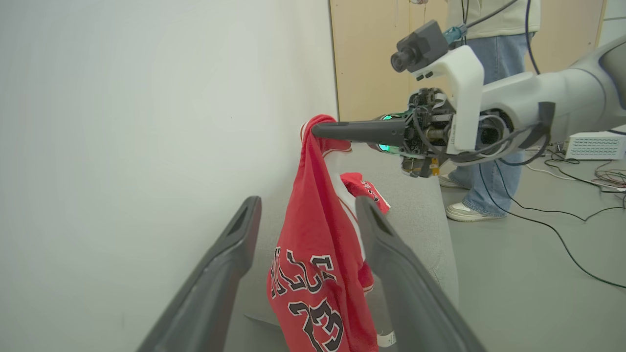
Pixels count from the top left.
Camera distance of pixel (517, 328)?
62.8 centimetres.
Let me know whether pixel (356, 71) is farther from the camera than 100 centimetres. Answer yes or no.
Yes.
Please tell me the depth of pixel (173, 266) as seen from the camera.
75.9 centimetres.
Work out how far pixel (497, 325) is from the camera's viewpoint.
65.1 centimetres.
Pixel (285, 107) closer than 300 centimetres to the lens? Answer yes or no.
Yes.
